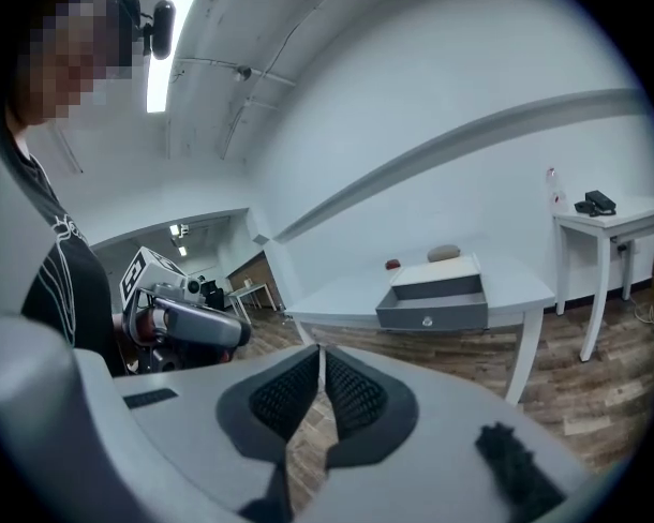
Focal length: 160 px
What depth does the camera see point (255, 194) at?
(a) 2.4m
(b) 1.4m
a
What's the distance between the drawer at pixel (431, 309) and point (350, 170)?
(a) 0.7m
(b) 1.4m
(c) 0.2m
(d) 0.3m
b
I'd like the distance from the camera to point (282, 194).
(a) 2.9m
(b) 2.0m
b
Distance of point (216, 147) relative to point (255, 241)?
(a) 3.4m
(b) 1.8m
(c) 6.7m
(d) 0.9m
b
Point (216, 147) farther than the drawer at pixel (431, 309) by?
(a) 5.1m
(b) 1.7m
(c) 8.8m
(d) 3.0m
b
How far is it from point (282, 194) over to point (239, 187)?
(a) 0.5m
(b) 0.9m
b
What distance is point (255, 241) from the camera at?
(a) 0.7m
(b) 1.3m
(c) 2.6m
c
